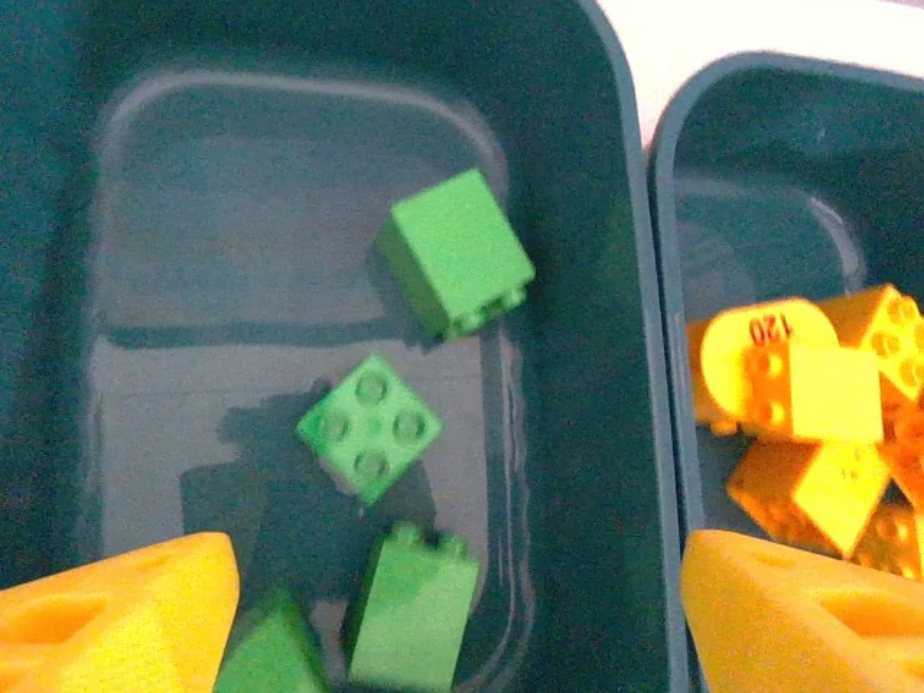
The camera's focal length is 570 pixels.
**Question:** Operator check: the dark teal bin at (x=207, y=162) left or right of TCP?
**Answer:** left

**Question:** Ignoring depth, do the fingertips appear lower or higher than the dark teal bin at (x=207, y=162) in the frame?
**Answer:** lower

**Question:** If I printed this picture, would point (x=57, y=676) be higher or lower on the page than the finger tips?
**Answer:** lower

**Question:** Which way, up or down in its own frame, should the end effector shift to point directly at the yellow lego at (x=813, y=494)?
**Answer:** down

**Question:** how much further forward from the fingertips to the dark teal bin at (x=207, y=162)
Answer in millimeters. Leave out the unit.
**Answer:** 121

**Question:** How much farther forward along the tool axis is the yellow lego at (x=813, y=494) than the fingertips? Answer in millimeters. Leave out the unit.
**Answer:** 85

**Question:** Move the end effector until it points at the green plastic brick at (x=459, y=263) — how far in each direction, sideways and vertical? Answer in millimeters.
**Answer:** right: 1; up: 21

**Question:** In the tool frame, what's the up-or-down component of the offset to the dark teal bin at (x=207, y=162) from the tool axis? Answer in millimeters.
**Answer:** up: 47

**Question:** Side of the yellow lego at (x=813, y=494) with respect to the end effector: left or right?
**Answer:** right

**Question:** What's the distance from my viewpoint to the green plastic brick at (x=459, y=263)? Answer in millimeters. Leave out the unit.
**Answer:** 169

